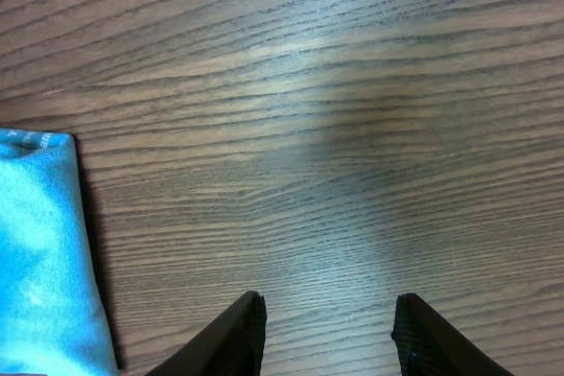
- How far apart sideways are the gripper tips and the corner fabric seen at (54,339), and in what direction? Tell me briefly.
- Roughly 0.18 metres left.
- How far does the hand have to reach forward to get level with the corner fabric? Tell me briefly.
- 0.09 metres forward.
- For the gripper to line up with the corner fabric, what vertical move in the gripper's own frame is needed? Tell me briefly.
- Nudge it 0.11 metres down.
